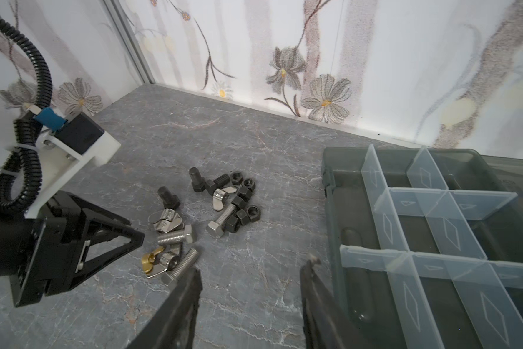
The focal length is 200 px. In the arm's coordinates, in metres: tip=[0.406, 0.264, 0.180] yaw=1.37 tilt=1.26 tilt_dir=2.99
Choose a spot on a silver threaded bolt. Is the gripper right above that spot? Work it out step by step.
Silver threaded bolt: pixel (214, 227)
Where the gripper would land: (268, 334)
Error right in the image ≈ -0.064 m
Error up in the image ≈ 0.106 m
Image right, in the arm's axes = (cos(yaw), sin(yaw)) = (cos(1.37), sin(1.37)) = (0.199, 0.980)
Image up, in the arm's axes = (-sin(yaw), cos(yaw)) = (-0.980, 0.199)
Move = error right * image right + error up * image up = -0.064 * (0.199, 0.980) + 0.106 * (-0.980, 0.199) = (-0.117, -0.042) m
New position = tip + move = (0.406, 0.264) + (-0.117, -0.042) = (0.289, 0.222) m
Length of the move = sqrt((-0.117)^2 + (-0.042)^2) = 0.124 m
Lined up (within 0.02 m)? 0.124 >= 0.02, so no
